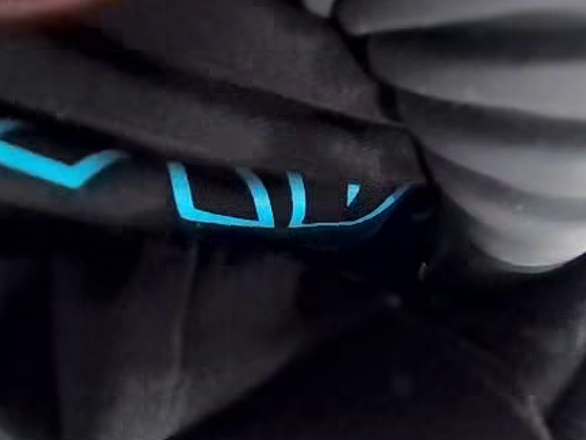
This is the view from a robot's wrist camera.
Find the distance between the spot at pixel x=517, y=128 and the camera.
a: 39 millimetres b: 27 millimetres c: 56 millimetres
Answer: c: 56 millimetres
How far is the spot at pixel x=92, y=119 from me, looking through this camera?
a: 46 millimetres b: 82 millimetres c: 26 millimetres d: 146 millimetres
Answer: b: 82 millimetres
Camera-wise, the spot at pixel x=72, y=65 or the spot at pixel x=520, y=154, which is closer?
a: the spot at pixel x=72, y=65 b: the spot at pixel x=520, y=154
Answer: b: the spot at pixel x=520, y=154
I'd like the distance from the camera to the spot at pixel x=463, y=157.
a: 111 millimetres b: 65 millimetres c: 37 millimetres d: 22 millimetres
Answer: b: 65 millimetres
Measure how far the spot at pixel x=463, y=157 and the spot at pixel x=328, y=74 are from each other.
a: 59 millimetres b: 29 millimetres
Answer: b: 29 millimetres
